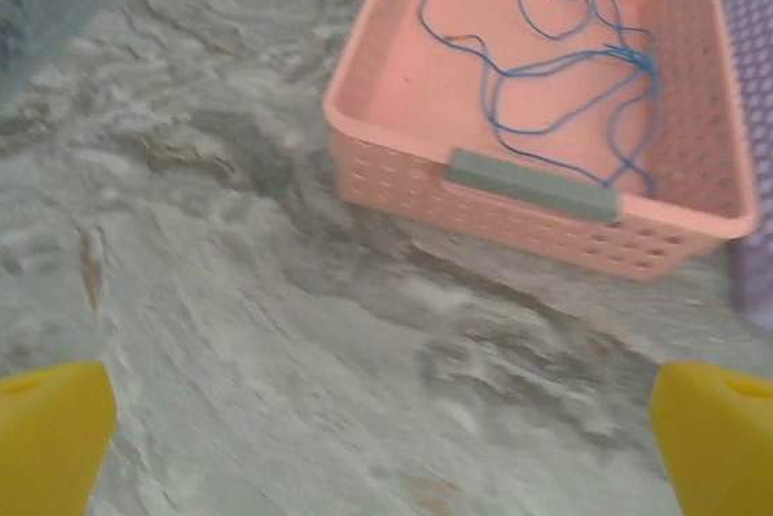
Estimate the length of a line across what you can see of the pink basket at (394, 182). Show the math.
Physical span ≈ 21.2 cm
Edge pixels: (360, 11), (742, 117)
Span in pixels = √((742 - 360)² + (117 - 11)²) = 396 px
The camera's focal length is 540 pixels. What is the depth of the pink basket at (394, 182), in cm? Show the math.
Distance = focal length × physical span / span in pixels = 540 × 21.2 / 396 = 28.9 cm
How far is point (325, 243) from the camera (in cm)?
31.1
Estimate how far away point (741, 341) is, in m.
0.301
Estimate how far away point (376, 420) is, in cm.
26.1
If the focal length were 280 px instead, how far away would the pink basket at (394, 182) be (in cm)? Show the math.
Distance = focal length × physical span / span in pixels = 280 × 21.2 / 396 = 15.0 cm
